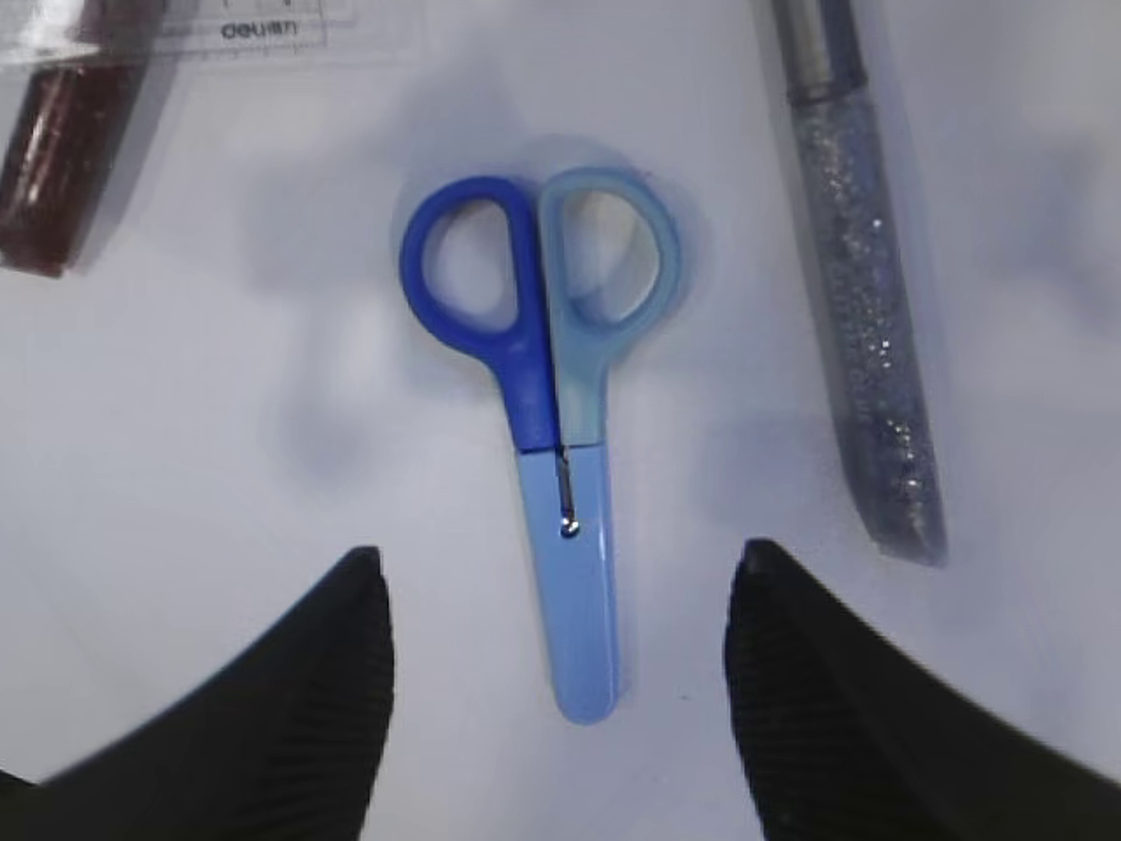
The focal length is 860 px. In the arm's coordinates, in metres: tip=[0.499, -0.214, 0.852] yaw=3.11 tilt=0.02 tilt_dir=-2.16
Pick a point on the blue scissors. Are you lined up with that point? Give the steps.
Blue scissors: pixel (552, 421)
Spot straight below the gripper: (547, 406)
Error right in the image ≈ 0.001 m
Error up in the image ≈ -0.004 m
Image right, in the arm's axes = (cos(yaw), sin(yaw)) = (cos(3.11), sin(3.11)) = (-1.000, 0.032)
Image up, in the arm's axes = (-sin(yaw), cos(yaw)) = (-0.032, -1.000)
Move = error right × image right + error up × image up = 0.001 × (-1.000, 0.032) + (-0.004) × (-0.032, -1.000) = (-0.001, 0.004) m
New position = tip + move = (0.499, -0.214) + (-0.001, 0.004) = (0.498, -0.210) m
Length of the move = √((-0.001)² + 0.004²) = 0.004 m
Lined up (within 0.02 m)? 0.004 < 0.02, so yes
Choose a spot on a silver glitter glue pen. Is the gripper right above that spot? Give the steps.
Silver glitter glue pen: pixel (862, 281)
Spot straight below the gripper: (547, 406)
Error right in the image ≈ 0.058 m
Error up in the image ≈ 0.026 m
Image right, in the arm's axes = (cos(yaw), sin(yaw)) = (cos(3.11), sin(3.11)) = (-1.000, 0.032)
Image up, in the arm's axes = (-sin(yaw), cos(yaw)) = (-0.032, -1.000)
Move = error right × image right + error up × image up = 0.058 × (-1.000, 0.032) + 0.026 × (-0.032, -1.000) = (-0.059, -0.024) m
New position = tip + move = (0.499, -0.214) + (-0.059, -0.024) = (0.440, -0.238) m
Length of the move = √((-0.059)² + (-0.024)²) = 0.064 m
Lined up (within 0.02 m)? 0.064 ≥ 0.02, so no
